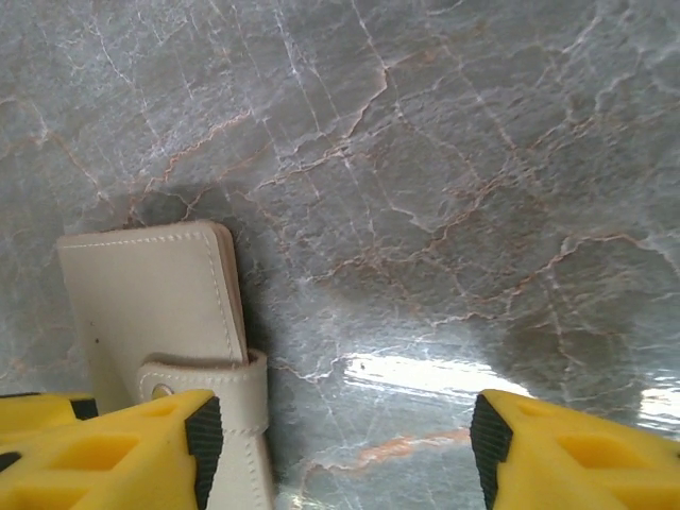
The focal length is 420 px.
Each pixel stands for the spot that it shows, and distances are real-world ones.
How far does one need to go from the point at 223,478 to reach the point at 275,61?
130 mm

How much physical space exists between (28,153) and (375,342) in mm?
162

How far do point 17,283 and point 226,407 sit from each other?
143 millimetres

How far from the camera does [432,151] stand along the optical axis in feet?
0.330

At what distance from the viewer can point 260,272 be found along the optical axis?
0.429ft

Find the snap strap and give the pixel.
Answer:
[230, 389]

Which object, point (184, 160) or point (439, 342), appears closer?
point (439, 342)

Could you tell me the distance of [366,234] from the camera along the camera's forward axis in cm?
11.3

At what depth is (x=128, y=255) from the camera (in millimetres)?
130

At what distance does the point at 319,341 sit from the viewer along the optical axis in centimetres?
12.7

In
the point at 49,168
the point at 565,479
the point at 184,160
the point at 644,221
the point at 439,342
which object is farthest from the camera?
the point at 49,168

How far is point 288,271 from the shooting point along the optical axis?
0.126 m

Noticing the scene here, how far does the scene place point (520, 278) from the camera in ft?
0.323

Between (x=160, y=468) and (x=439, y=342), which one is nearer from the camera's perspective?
(x=160, y=468)

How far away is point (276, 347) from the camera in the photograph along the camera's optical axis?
13.4cm

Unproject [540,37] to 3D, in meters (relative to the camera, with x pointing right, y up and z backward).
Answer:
(0.041, 0.045, -0.086)

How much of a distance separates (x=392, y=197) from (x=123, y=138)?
10.0 cm

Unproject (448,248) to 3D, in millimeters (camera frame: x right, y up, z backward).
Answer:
(26, 1, -104)
